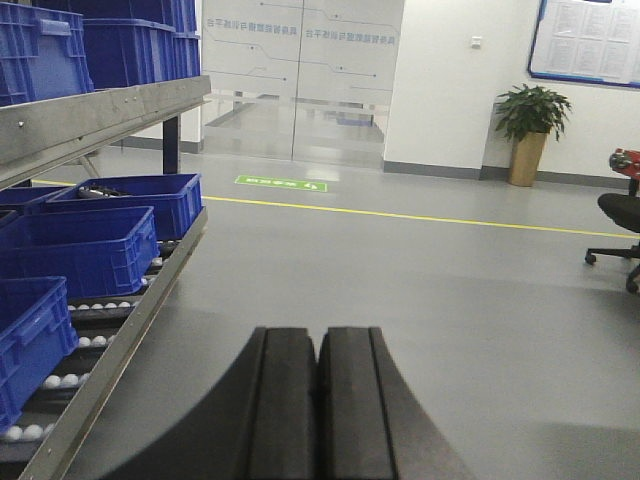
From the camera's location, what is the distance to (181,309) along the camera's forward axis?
2001 millimetres

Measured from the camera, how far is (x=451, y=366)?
70.76 inches

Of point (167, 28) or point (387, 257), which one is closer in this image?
point (167, 28)

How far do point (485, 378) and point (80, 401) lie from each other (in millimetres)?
1349

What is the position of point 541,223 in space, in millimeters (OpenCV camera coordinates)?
(1665, 39, 3587)

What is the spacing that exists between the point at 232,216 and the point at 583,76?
3842mm

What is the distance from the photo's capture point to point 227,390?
0.306ft

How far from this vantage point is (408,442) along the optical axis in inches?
3.16

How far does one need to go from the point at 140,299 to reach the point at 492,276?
1.926 meters

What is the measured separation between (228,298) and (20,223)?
88.8 centimetres

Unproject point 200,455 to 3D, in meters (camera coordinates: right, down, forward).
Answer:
(-0.017, 0.037, 0.076)

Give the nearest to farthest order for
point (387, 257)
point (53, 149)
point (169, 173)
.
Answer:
point (53, 149), point (169, 173), point (387, 257)

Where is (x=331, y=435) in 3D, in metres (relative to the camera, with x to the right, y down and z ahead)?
(0.003, 0.036, 0.082)

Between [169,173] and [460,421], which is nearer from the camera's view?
[460,421]

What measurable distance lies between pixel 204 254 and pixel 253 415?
2534 millimetres

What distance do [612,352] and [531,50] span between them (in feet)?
12.046

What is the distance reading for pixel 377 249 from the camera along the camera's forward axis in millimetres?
2841

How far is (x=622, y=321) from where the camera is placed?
7.299 feet

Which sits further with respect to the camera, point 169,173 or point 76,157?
point 169,173

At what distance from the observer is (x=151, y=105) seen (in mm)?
1243

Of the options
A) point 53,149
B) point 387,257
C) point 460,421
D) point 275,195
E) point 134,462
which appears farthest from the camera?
point 275,195

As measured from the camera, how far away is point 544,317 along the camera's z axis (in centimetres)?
221.1

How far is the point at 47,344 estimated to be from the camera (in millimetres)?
991
